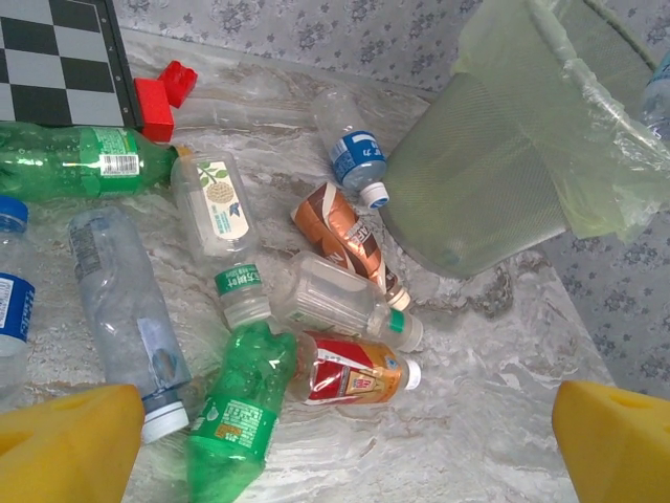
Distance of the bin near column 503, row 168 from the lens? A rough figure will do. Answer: 41 centimeters
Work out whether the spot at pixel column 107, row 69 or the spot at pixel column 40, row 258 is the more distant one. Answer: the spot at pixel column 107, row 69
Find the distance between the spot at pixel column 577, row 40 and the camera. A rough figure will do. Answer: 50 centimeters
